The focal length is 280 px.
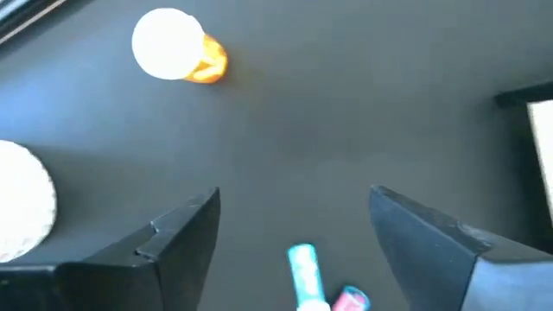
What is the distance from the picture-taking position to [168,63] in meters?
0.18

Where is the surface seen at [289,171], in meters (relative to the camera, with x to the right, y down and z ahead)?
(0.013, 0.015, 0.258)

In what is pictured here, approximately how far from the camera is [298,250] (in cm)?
24.8

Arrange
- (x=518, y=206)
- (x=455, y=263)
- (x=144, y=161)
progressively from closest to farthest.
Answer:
1. (x=455, y=263)
2. (x=518, y=206)
3. (x=144, y=161)

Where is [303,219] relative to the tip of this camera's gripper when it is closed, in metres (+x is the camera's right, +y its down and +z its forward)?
(0.016, 0.041, 0.152)

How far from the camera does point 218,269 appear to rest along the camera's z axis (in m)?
0.29

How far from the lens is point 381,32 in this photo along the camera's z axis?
22.8cm

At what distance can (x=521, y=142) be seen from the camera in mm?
219

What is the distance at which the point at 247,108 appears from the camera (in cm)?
25.8

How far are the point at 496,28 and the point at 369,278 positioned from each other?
229mm

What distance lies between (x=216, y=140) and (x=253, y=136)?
0.04m

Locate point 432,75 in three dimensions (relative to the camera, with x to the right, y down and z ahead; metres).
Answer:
(0.126, -0.064, 0.225)

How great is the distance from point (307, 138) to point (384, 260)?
0.424 feet

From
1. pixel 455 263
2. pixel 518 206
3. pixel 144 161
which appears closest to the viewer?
pixel 455 263

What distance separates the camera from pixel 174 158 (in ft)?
0.92

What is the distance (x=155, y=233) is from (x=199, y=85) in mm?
217

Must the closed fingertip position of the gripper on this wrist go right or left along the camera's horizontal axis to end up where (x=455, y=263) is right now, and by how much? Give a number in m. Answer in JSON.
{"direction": "right", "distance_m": 0.031}

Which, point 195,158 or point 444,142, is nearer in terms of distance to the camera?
point 444,142

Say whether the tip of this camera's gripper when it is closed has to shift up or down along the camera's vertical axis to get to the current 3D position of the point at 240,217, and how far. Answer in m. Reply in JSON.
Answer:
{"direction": "down", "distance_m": 0.041}

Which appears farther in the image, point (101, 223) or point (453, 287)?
point (101, 223)

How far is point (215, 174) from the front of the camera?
0.27 metres

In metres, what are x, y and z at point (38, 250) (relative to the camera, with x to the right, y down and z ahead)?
(-0.283, 0.113, 0.333)

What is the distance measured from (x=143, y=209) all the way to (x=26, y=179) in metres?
0.12

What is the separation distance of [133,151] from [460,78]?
30.6cm

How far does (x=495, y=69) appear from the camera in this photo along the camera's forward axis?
0.710ft

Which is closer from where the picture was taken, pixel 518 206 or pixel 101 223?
pixel 518 206

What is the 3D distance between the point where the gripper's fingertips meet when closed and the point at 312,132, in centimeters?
14.7
